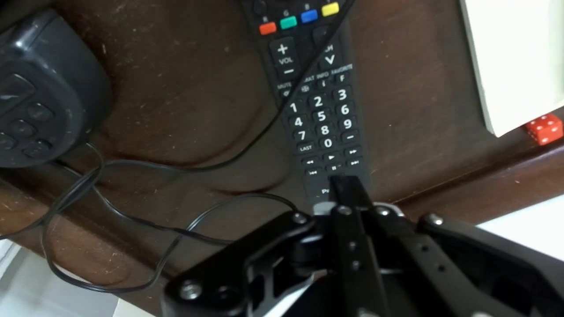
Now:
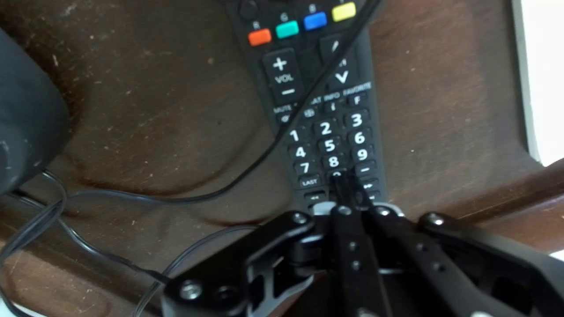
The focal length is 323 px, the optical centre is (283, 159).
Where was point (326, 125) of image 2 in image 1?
[318, 98]
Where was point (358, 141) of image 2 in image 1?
[343, 112]
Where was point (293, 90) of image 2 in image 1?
[292, 69]
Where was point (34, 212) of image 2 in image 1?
[72, 181]
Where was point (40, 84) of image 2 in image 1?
[93, 66]
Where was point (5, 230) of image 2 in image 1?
[46, 197]
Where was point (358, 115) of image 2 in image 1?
[343, 90]
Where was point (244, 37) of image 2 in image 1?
[256, 28]
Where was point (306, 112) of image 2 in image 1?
[302, 88]
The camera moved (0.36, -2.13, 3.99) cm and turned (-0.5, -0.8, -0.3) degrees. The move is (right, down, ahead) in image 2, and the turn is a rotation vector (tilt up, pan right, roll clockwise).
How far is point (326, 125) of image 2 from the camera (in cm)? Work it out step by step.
Same point in image 1: (318, 98)
Lens distortion: small
With the camera's turn undone = (318, 98) rotated by (0.5, 0.8, 0.3) degrees = (323, 95)
Shift in y = 95 - 125 = -30 px
Pixels from centre = 95 - 159 = -64 px
Depth = (focal length * move down - pixels from centre * move ahead) / shift = (323 * (-2.13) - (-64) * 3.99) / (-30) = (-687.99 - (-255.36)) / (-30) = -432.63 / (-30) = 14.4 cm
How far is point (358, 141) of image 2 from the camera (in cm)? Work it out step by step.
Same point in image 1: (343, 112)
Lens distortion: small
With the camera's turn undone = (343, 112) rotated by (0.5, 0.8, 0.3) degrees = (348, 109)
Shift in y = 109 - 141 = -32 px
Pixels from centre = 109 - 159 = -50 px
Depth = (focal length * move down - pixels from centre * move ahead) / shift = (323 * (-2.13) - (-50) * 3.99) / (-32) = (-687.99 - (-199.5)) / (-32) = -488.49 / (-32) = 15.3 cm
